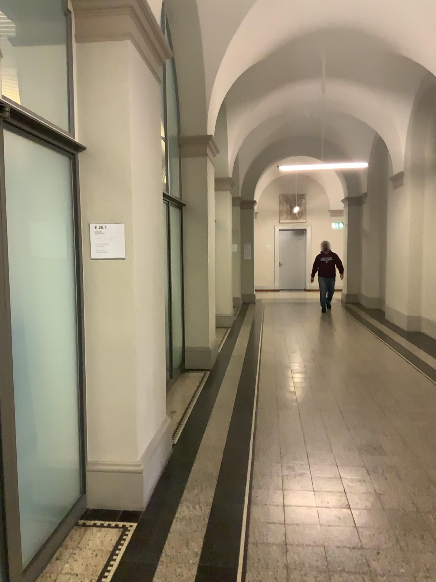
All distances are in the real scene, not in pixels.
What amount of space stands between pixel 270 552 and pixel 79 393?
4.63 feet

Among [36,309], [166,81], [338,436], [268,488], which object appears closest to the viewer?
[36,309]

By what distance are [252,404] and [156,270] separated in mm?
2080

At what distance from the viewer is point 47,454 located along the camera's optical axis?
99.0 inches

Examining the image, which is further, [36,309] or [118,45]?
[118,45]

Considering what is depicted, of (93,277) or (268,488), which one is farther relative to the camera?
(268,488)

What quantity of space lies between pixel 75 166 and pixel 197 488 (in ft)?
7.22

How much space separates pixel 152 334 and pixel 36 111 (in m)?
1.56

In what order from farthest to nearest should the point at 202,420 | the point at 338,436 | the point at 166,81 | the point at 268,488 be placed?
the point at 202,420 > the point at 338,436 > the point at 166,81 > the point at 268,488

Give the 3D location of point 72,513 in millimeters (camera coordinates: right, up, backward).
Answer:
(-831, -1318, -2785)

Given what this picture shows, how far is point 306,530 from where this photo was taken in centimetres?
272

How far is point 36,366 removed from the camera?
238cm

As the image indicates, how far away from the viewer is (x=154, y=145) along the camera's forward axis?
3.42m

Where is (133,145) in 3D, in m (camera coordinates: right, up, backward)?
(-0.49, 0.82, -2.87)

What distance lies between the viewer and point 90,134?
2854 millimetres

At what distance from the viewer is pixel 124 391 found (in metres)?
2.94

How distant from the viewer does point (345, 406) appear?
4.77 meters

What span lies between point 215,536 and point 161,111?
2.81 metres

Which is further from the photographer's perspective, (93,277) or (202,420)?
(202,420)

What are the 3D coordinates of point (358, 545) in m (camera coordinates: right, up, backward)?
(0.75, -1.39, -2.57)

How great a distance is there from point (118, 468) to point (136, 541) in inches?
17.7

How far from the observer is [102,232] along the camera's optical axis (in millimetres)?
2879

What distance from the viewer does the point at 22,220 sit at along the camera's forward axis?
223 centimetres
